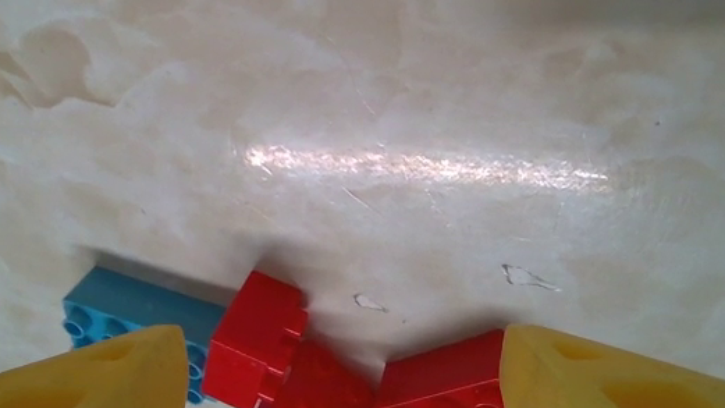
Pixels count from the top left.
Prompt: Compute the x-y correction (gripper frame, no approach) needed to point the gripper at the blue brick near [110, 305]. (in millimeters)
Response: left: 86mm and down: 70mm

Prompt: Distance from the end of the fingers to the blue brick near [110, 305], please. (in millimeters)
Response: approx. 142mm

